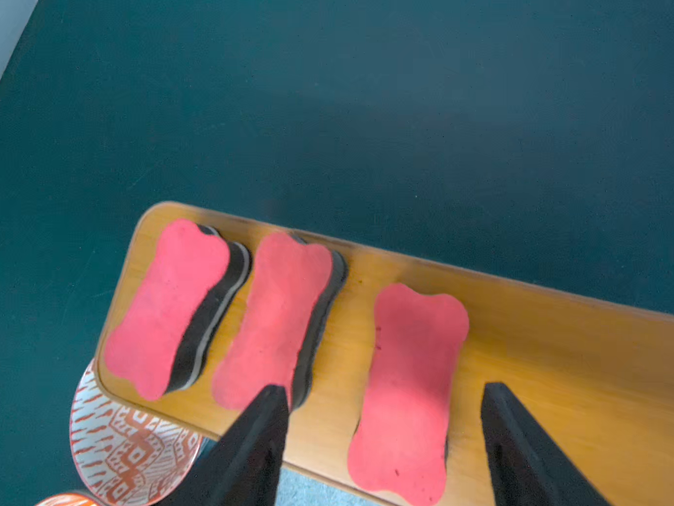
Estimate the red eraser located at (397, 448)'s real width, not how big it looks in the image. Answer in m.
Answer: 0.031 metres
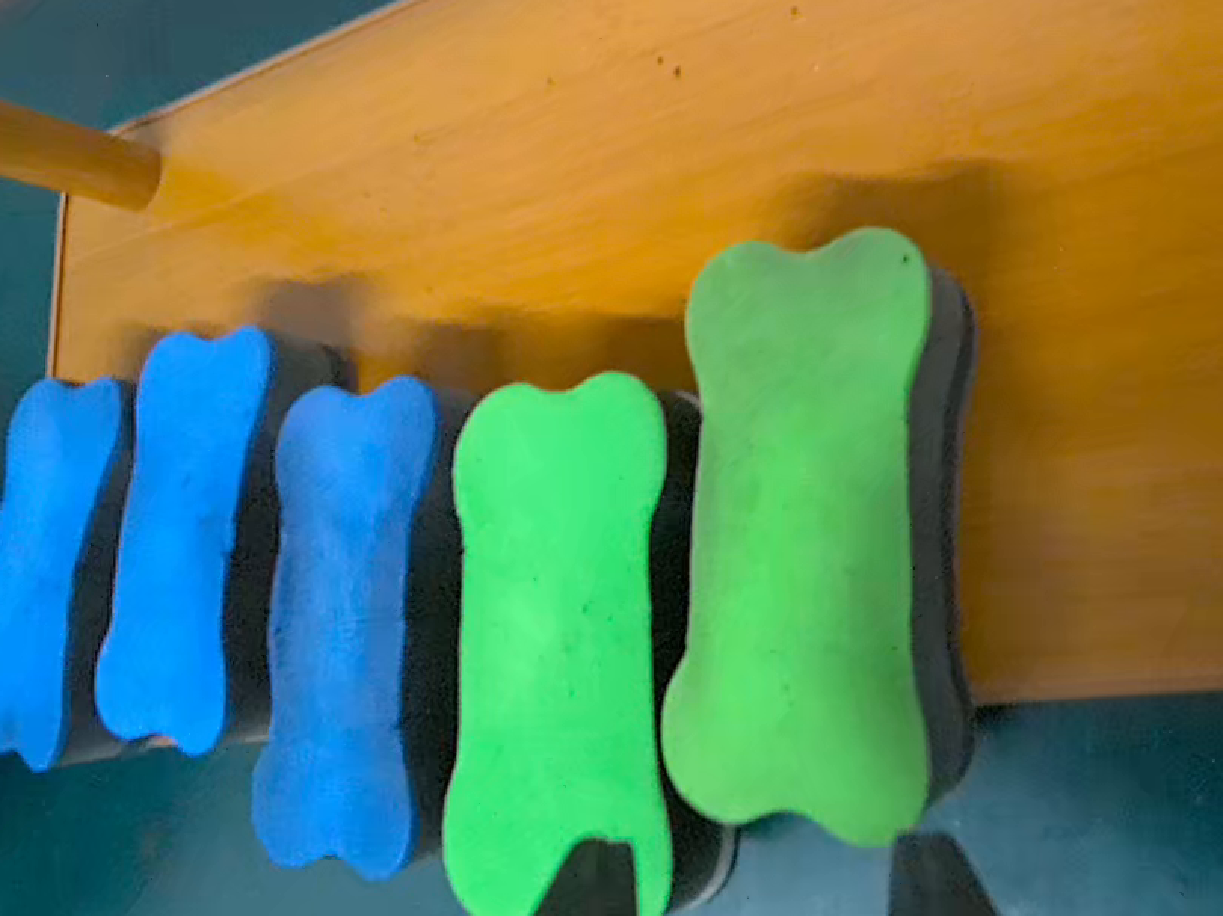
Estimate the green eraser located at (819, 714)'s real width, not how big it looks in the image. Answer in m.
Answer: 0.032 metres
